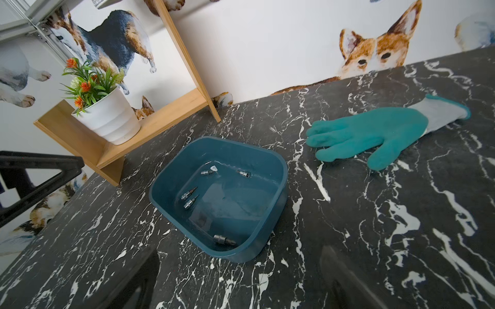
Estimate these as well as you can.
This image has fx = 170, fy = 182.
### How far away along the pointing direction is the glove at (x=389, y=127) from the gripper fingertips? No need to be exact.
21 centimetres

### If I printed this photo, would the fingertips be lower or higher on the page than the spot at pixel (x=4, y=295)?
higher

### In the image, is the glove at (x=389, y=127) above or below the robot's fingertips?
above

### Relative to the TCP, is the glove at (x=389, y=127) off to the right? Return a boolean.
true

